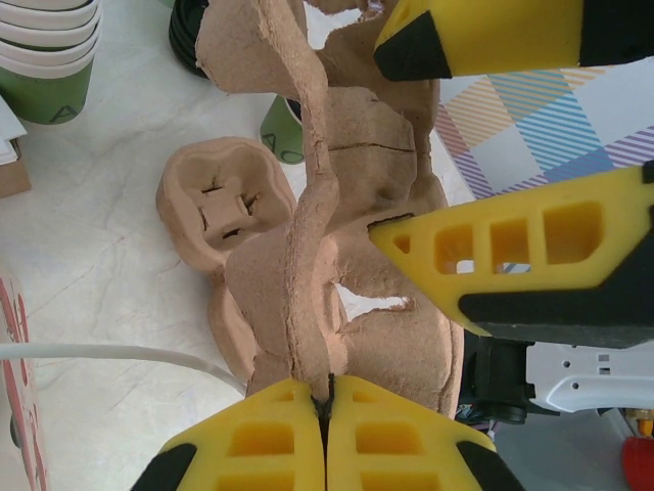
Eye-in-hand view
- What's nearer the camera in this picture, the spot at pixel (60, 100) or the spot at pixel (365, 328)? Return JSON.
- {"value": "spot at pixel (365, 328)"}
- what is the distance from camera to the spot at pixel (571, 154) minus the distance to the spot at pixel (353, 30)
In centimetres, please. Return JSON.
- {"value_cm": 43.8}
- What distance is there between the spot at pixel (352, 42) and the spot at pixel (571, 154)? In centimetres, please. Return JSON.
- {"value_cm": 56.6}
- what is distance between the spot at pixel (578, 207) and the spot at pixel (335, 17)
In centimetres, please. Return JSON.
- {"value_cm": 60.6}
- Let me know the depth of the spot at pixel (335, 17). In centimetres, please. Return JSON.
- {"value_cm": 58.0}
- Depth of the spot at pixel (578, 207) from the viewer? In centimetres, please. Return JSON.
- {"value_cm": 7.1}
- Tell me the distance from the viewpoint to the spot at pixel (352, 42). In centimetres, please. Return JSON.
- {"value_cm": 13.8}
